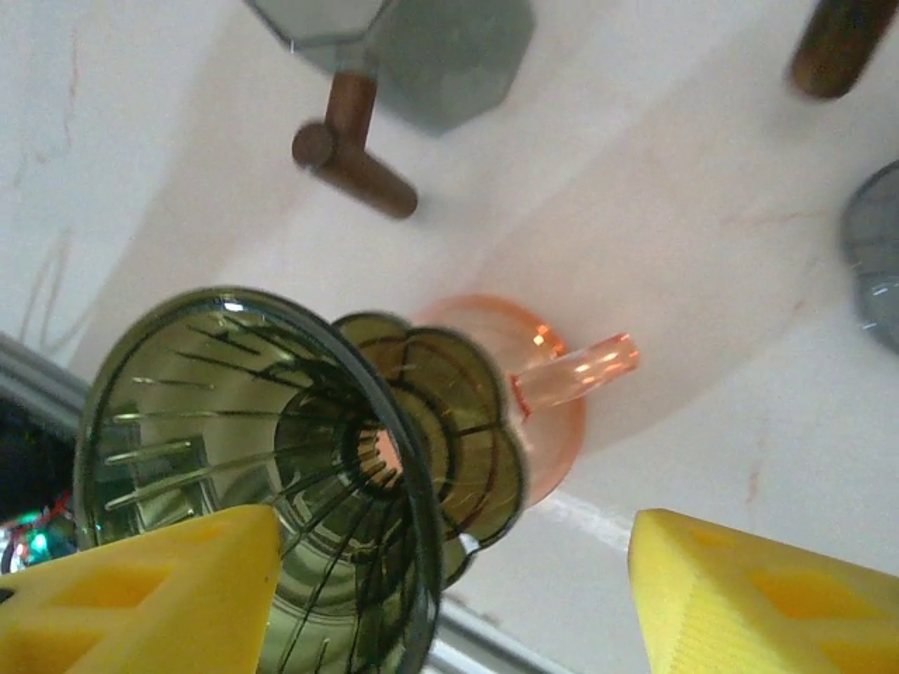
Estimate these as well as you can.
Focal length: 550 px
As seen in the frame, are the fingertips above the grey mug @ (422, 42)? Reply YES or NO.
NO

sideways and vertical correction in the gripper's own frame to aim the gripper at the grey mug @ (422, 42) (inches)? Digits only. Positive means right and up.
[-0.5, 3.1]

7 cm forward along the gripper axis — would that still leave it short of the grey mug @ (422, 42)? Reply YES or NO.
YES

